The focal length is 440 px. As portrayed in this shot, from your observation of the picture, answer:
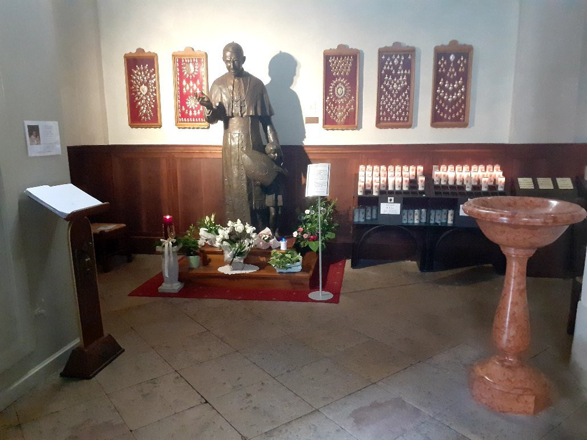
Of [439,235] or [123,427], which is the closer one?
[123,427]

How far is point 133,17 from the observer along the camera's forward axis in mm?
5562

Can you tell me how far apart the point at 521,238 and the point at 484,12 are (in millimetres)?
3755

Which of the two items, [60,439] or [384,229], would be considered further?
[384,229]

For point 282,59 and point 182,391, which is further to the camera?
point 282,59

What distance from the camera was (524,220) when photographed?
2152mm

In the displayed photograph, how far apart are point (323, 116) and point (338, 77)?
49 centimetres

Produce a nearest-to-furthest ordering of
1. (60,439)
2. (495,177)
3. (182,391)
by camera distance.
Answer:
(60,439) → (182,391) → (495,177)

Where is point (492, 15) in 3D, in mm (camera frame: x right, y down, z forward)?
(2241, -2305, 4945)

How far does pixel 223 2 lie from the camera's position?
5.36m

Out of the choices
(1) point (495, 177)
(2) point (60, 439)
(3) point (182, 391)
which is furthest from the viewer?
(1) point (495, 177)

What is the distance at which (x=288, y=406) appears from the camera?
258 centimetres

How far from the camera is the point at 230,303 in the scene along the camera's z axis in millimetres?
4148

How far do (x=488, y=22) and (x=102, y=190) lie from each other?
17.0ft

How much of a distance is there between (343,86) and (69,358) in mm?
4073

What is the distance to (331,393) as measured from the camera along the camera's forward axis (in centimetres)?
271

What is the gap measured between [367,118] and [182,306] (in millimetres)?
3098

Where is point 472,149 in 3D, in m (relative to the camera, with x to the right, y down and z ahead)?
(2.10, -0.83, 5.16)

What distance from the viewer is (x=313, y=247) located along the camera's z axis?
480 centimetres

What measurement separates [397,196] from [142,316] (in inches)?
114

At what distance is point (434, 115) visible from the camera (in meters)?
5.23

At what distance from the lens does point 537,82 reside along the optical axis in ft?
15.8

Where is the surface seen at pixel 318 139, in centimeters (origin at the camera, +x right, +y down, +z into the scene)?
(32, -101, 551)
